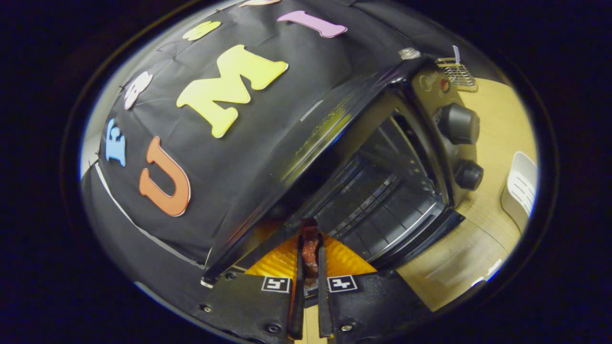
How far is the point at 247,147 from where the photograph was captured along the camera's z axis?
1.428ft

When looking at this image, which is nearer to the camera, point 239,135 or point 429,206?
point 429,206

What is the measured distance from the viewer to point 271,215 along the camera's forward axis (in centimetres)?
7.9

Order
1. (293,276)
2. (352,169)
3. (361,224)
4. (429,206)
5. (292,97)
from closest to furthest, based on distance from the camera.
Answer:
(293,276), (429,206), (361,224), (352,169), (292,97)

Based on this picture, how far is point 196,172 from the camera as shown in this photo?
43.1cm

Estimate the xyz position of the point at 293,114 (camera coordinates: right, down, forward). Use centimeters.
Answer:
(-3.9, -20.9, 42.3)

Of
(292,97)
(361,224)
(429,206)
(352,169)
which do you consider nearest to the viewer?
(429,206)

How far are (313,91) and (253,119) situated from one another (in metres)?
0.208

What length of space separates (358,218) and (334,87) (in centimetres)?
43.0

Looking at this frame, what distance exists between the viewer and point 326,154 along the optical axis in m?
0.072

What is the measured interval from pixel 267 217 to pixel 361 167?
294mm

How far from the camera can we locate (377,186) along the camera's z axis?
0.256m

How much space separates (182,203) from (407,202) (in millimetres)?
705

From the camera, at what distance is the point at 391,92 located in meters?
0.062

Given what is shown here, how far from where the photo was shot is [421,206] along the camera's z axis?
0.519 feet

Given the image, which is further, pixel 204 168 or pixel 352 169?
pixel 204 168

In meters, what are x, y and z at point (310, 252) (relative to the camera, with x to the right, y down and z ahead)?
(0.003, 0.062, 0.098)

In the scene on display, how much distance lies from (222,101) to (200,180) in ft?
1.021

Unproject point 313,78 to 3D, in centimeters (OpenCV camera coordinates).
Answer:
(2.2, -34.5, 38.6)

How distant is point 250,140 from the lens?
1.414 ft

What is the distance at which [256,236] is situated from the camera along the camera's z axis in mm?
83

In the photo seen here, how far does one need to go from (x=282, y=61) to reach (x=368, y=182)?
0.484m

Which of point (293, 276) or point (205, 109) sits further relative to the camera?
point (205, 109)
